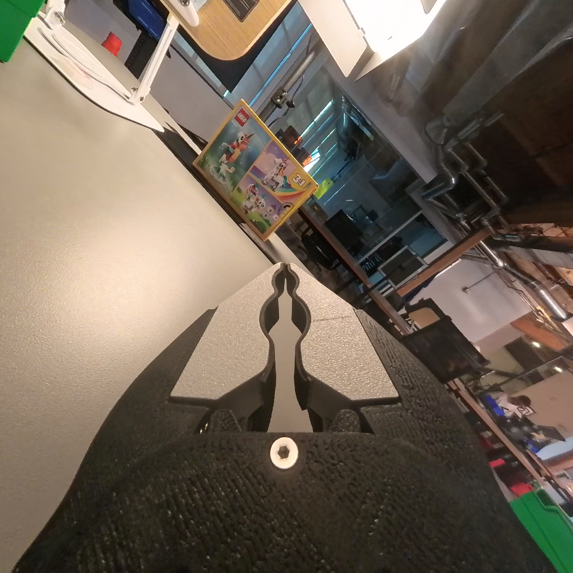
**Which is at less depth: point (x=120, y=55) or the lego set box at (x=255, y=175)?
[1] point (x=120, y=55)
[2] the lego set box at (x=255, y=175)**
[2]

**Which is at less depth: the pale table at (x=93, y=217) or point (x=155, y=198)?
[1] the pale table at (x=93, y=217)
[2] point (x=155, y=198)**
[1]

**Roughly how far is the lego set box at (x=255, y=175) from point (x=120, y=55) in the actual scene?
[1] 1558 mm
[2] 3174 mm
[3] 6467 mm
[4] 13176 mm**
[2]

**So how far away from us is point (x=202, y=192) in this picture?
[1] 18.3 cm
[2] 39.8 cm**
[2]

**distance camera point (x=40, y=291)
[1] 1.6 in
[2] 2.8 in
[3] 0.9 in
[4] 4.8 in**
[4]

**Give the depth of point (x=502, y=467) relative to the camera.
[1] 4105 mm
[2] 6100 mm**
[1]

